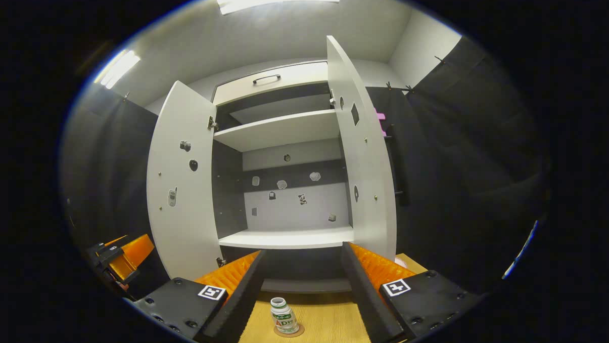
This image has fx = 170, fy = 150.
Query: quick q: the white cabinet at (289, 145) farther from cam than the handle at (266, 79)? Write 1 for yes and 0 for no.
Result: 1
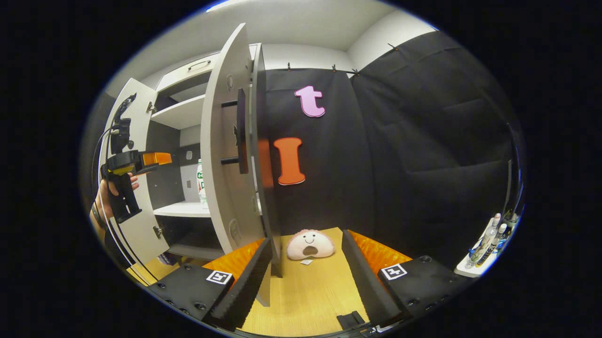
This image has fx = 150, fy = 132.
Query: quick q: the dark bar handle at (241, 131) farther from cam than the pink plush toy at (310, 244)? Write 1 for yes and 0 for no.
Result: 0
